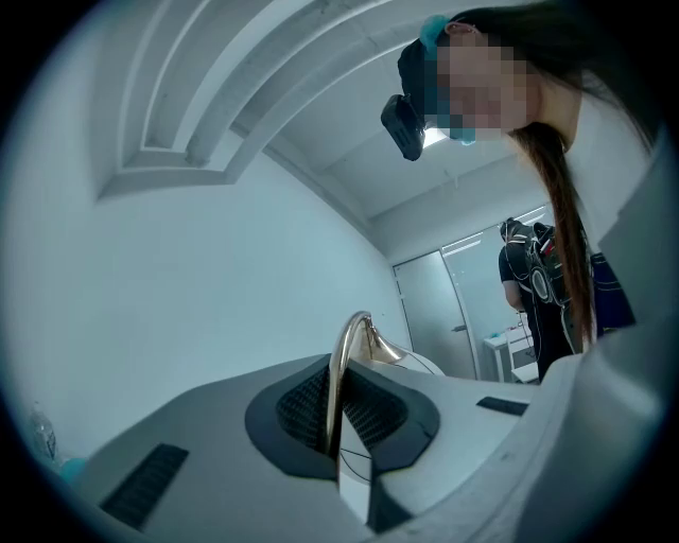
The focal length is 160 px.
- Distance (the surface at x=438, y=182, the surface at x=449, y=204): 0.4 meters.
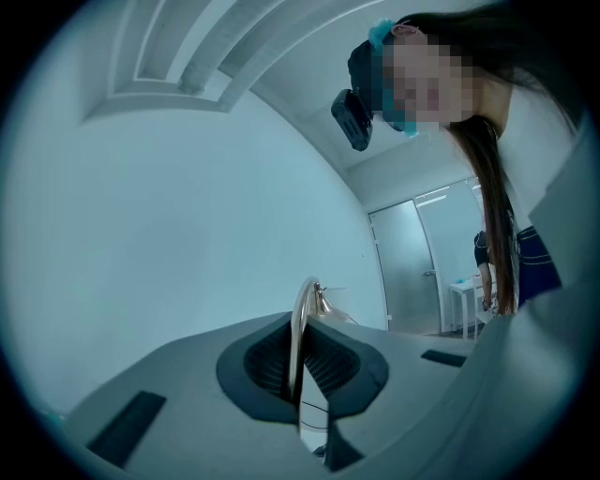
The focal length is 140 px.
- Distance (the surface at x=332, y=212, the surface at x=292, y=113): 1.5 meters.
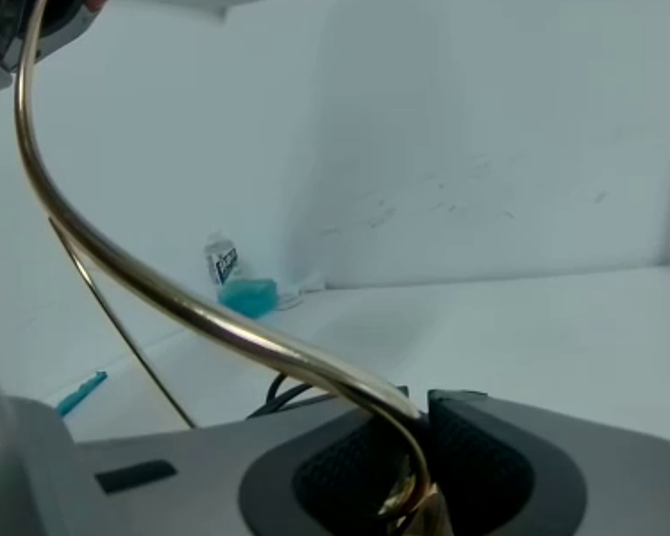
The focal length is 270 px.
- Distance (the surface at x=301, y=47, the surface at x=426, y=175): 0.4 meters.
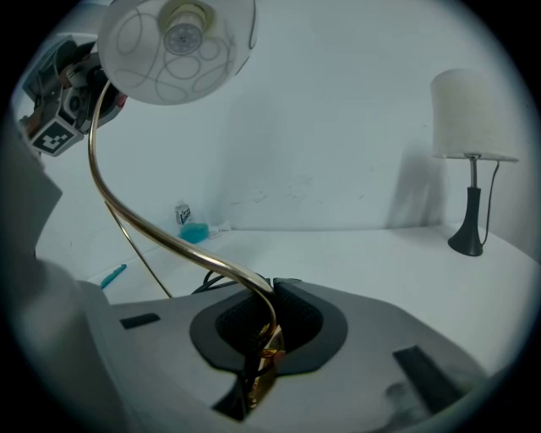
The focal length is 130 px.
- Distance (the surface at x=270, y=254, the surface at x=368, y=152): 0.4 meters.
